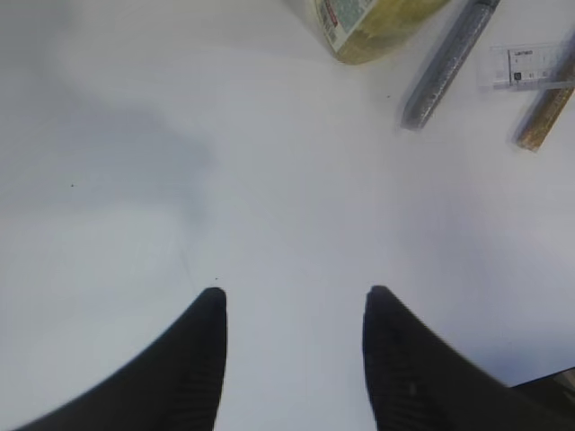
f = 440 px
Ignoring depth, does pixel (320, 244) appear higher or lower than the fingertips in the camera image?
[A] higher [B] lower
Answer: [A] higher
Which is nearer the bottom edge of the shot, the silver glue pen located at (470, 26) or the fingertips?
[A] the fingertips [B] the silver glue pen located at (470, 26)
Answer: [A] the fingertips
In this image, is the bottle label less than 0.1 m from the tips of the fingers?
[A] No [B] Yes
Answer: [A] No
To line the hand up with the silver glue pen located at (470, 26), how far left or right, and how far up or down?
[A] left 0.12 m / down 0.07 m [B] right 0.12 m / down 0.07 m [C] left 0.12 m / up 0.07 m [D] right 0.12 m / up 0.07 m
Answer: [D] right 0.12 m / up 0.07 m
